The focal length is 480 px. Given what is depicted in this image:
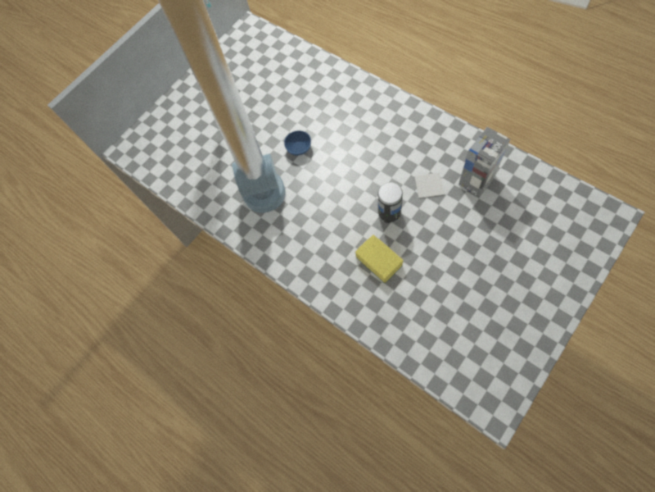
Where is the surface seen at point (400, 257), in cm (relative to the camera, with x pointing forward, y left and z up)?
(126.5, -19.4, -3.1)

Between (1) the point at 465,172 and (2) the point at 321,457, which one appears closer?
(1) the point at 465,172

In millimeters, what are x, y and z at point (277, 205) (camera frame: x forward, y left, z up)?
(1393, 144, 118)

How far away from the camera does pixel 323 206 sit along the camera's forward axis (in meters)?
1.391

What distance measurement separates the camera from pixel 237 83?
1.606m

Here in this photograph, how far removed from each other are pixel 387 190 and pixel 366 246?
0.159 m

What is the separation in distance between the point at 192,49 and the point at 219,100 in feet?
0.440

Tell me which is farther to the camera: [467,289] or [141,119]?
[141,119]

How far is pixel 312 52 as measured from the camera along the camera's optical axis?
5.329ft

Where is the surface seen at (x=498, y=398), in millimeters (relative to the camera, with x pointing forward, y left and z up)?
(1142, -408, -363)

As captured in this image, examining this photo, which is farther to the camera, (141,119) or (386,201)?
(141,119)

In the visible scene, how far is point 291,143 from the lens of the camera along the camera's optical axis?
147.9 cm

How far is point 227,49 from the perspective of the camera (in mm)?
1670

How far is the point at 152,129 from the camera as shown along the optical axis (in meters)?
1.568

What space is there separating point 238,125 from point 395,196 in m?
0.434

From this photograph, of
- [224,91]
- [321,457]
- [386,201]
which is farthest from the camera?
[321,457]

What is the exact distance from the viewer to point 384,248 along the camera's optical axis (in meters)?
1.278

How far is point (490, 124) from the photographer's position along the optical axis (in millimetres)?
2329

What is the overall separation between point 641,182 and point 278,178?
170.6 centimetres

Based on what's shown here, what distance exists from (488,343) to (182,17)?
3.240 feet

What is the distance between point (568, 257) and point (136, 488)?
175.6 centimetres

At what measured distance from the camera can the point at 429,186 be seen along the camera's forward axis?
137.5 centimetres

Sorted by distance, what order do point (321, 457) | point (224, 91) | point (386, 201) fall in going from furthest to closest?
1. point (321, 457)
2. point (386, 201)
3. point (224, 91)
